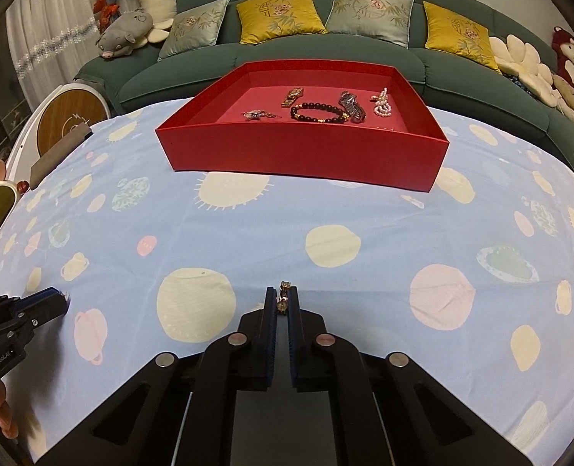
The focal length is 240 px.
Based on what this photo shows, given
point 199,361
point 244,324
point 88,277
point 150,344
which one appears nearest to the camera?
point 199,361

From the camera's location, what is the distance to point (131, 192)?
204mm

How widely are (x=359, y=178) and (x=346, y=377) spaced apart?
0.147m

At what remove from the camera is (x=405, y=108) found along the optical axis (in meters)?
0.227

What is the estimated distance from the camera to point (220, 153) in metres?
0.184

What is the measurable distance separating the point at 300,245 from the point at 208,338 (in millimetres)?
79

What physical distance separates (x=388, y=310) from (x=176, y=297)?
0.412ft

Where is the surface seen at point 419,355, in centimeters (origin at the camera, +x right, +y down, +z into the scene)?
(7.0, 6.5, 9.8)

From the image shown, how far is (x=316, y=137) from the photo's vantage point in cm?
15.4

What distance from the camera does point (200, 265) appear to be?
0.477 feet

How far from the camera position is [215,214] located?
17.1cm

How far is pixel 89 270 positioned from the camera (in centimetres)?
14.9

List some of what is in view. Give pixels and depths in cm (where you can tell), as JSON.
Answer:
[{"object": "small gold watch", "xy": [283, 298]}, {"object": "dark bead bracelet", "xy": [318, 112]}, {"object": "green sofa", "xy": [358, 56], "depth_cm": 62.3}, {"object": "gold watch band", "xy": [293, 97]}, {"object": "brooch", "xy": [256, 114], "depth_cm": 26.6}, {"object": "red tray", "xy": [301, 157], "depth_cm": 17.2}]

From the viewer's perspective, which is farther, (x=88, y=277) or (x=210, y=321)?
(x=88, y=277)

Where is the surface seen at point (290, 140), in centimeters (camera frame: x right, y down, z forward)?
(0.3, -6.6, 16.0)

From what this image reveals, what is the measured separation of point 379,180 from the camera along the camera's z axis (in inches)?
6.72

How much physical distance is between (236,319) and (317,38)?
1040mm

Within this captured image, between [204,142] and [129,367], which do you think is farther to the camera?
[204,142]
